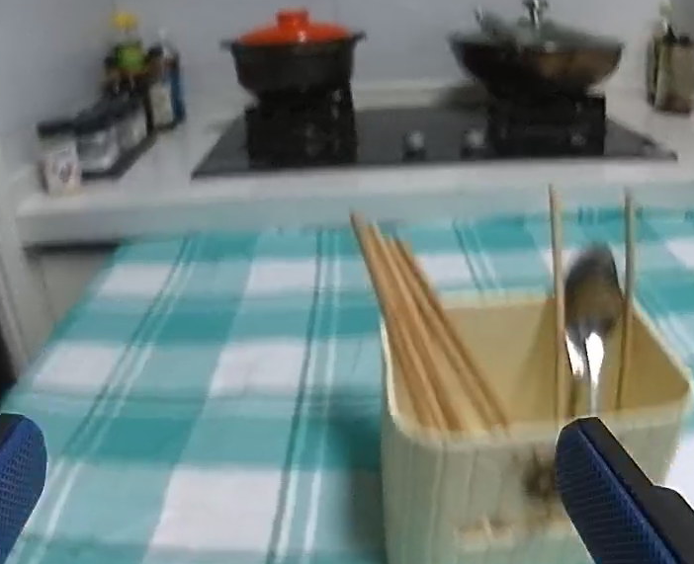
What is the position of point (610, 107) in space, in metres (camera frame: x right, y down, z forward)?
(0.572, -0.366, 1.190)

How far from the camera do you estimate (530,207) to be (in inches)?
30.96

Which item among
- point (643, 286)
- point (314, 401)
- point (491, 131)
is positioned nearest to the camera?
point (314, 401)

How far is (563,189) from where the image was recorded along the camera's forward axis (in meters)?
0.773

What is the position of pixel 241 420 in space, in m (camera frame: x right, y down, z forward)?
(-0.082, 0.110, 0.471)

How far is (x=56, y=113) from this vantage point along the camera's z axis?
91.1 cm

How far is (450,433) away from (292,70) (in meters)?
0.750

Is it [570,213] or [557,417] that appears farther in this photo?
[570,213]

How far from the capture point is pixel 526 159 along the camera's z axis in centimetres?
86.4

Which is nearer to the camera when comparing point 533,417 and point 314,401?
point 533,417

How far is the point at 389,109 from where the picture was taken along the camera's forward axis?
121.4 centimetres

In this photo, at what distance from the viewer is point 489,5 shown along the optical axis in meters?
1.199

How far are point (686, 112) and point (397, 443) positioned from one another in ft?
3.956

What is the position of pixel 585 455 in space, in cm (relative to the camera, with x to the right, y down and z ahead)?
(4.4, 3.2, 10.2)

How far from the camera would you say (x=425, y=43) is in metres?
1.242

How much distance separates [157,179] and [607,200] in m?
0.651

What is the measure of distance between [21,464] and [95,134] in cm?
87.2

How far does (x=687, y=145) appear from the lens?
3.052 feet

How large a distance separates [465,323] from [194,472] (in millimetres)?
218

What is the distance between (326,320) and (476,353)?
0.791ft

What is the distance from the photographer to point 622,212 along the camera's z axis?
77.9 centimetres

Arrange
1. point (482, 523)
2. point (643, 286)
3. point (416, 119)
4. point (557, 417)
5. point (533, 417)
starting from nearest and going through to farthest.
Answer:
1. point (482, 523)
2. point (557, 417)
3. point (533, 417)
4. point (643, 286)
5. point (416, 119)

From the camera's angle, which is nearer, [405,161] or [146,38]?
[405,161]
